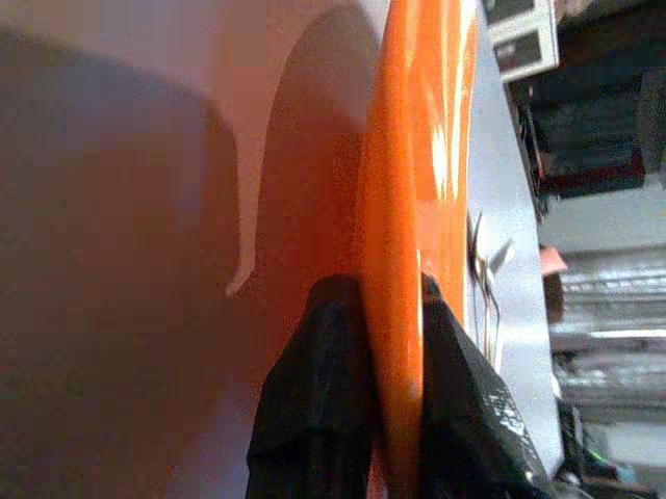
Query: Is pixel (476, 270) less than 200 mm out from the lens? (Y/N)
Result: N.
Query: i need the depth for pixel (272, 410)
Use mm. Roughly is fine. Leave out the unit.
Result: 63
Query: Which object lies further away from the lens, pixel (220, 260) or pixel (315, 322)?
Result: pixel (220, 260)
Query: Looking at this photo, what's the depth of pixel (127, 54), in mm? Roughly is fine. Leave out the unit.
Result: 83
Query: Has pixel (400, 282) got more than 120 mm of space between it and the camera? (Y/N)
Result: N.
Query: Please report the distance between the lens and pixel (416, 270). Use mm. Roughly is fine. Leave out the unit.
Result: 67
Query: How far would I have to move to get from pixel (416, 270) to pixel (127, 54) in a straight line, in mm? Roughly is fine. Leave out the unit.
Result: 70
